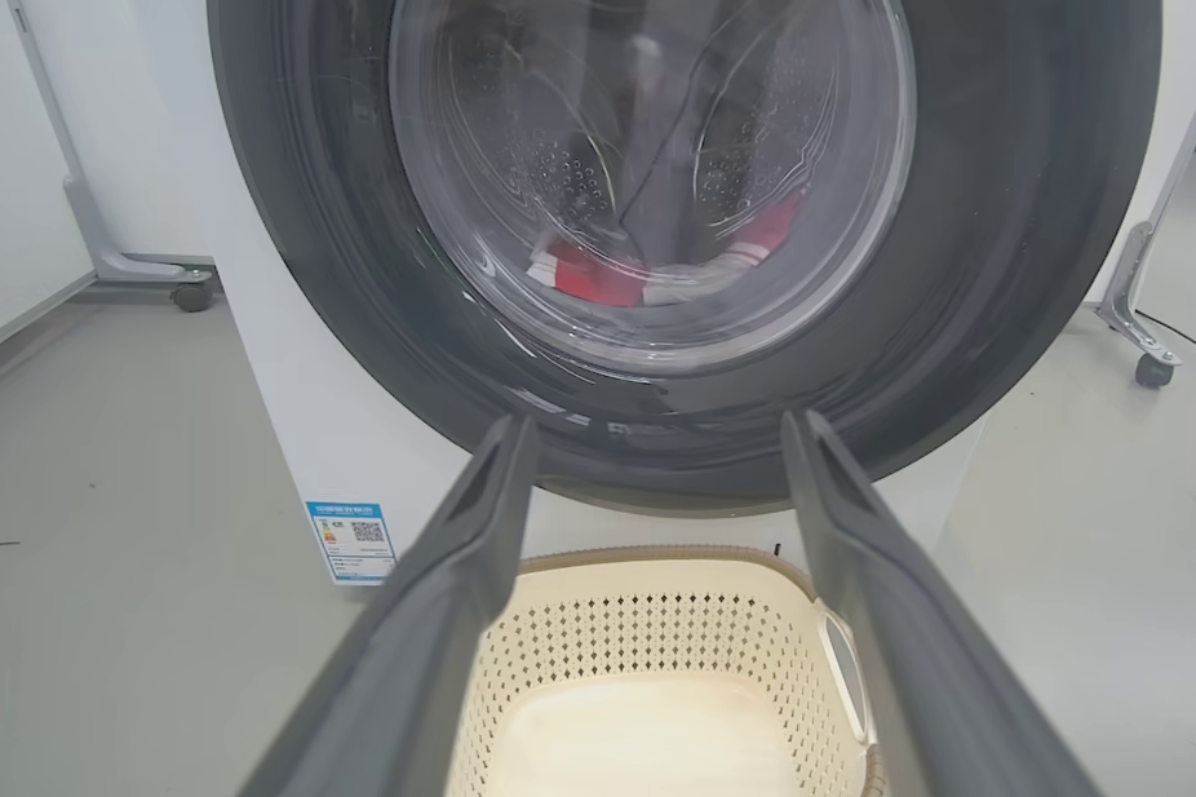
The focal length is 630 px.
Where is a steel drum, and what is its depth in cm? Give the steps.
Location: (545, 151)
Endpoints: (393, 127), (911, 127)
Apparent span = 911 - 393 = 518 px
Real span ≈ 31.5 cm
Depth = focal length * real span / apparent span = 630 * 31.5 / 518 = 38.3 cm
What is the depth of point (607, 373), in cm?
42.3
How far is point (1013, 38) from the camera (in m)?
0.32
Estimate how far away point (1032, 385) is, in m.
1.06
